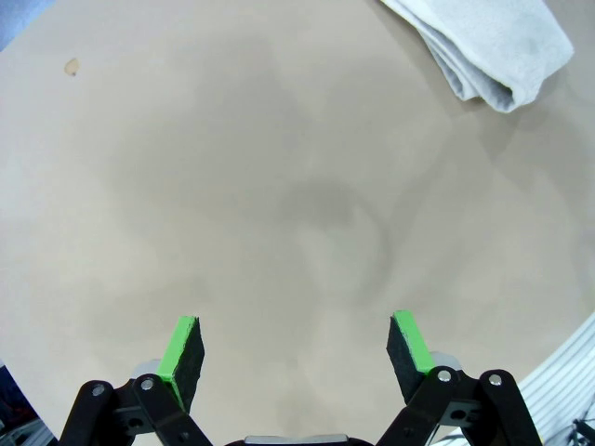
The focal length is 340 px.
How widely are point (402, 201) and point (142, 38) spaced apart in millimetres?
257

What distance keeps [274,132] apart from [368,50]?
105 mm

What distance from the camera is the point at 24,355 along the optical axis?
0.816ft

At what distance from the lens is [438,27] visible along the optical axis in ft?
0.799

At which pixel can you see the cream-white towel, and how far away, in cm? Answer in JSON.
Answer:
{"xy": [488, 51], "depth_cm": 24.9}

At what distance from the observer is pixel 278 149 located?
9.78 inches

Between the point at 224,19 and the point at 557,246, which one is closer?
the point at 224,19

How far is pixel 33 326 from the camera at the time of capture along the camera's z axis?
0.248 metres

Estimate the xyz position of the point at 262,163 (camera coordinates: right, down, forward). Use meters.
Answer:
(-0.026, -0.048, 0.249)

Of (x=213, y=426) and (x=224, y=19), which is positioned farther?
(x=213, y=426)

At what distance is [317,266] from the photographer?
256mm

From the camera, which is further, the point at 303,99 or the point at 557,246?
the point at 557,246

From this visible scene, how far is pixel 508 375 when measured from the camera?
86 mm

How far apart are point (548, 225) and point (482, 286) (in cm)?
9.7

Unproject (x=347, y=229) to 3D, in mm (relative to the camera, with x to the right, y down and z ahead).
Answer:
(38, 0, 255)

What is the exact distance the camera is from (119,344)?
0.831 ft

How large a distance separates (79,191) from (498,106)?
0.364 meters

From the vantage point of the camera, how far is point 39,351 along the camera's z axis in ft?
0.818
